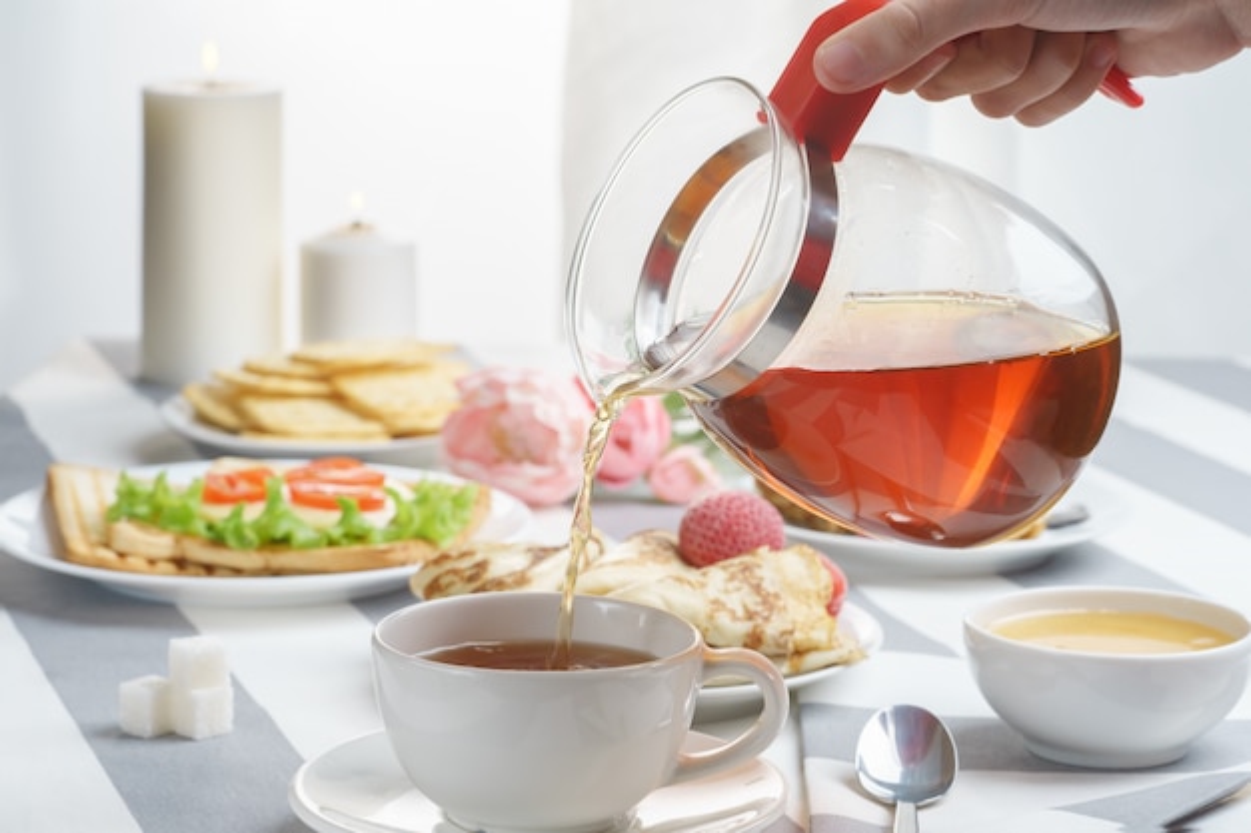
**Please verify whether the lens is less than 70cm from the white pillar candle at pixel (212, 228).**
nope

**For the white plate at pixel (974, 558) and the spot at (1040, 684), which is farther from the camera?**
The white plate at pixel (974, 558).

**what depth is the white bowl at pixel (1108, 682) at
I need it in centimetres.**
It's roughly 104.7cm from the lens.

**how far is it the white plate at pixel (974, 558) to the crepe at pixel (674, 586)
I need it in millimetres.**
Straight line: 192mm.

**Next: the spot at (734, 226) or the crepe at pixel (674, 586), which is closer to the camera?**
The spot at (734, 226).

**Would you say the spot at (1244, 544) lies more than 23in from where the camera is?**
yep

